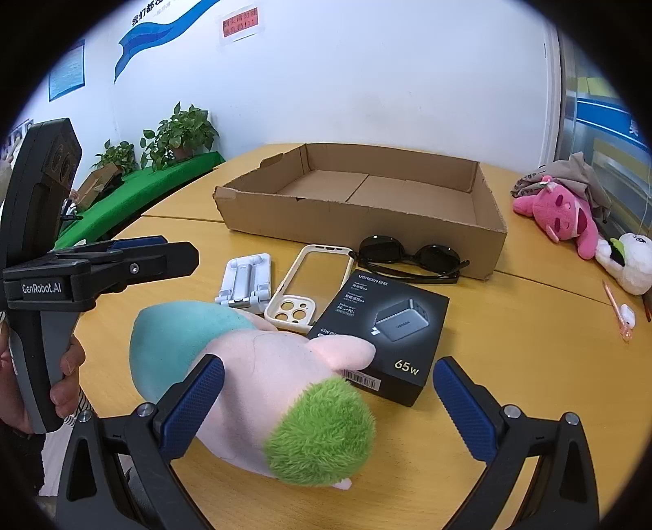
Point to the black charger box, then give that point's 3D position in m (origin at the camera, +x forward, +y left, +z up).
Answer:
(383,330), at (0.202, -0.046, -0.040)

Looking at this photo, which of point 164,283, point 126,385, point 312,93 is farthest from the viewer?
point 312,93

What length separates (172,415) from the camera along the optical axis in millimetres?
64

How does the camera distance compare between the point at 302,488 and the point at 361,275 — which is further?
the point at 361,275

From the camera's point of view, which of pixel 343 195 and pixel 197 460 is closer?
pixel 197 460

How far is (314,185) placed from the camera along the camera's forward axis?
1.901 ft

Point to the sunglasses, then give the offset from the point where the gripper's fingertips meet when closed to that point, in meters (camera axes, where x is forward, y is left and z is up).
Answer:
[412,260], offset (0.190, -0.112, 0.065)

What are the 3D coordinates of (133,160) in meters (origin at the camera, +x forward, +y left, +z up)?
(1.517, 1.707, 1.069)

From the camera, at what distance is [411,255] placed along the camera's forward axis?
317 mm

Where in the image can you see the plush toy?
[261, 387]

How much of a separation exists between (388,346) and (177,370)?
152mm

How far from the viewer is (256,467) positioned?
102mm

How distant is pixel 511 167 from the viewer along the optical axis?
78.2cm

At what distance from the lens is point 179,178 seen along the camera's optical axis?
1.088 meters

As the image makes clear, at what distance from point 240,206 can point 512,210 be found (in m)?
0.593

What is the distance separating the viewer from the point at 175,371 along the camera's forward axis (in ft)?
0.408

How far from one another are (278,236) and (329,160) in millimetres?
359

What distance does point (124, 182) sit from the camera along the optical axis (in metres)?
1.186

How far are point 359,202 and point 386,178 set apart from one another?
0.581 feet

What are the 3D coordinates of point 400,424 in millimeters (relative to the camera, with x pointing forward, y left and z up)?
(175, -59, -116)
